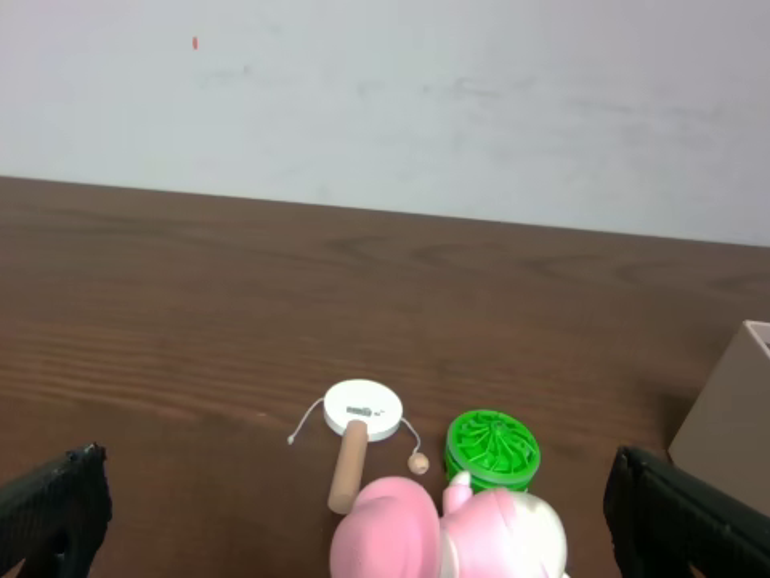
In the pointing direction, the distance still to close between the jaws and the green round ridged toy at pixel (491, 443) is 153mm.
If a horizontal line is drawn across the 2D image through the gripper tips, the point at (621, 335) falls above it.
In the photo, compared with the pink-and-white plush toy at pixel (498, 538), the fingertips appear higher.
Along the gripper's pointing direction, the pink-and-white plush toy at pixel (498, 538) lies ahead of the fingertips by 83mm.
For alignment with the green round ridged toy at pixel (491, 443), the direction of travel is right.
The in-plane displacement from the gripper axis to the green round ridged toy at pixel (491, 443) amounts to 79mm right and 132mm down.
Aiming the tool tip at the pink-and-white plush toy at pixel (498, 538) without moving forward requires 64mm right and 122mm down.
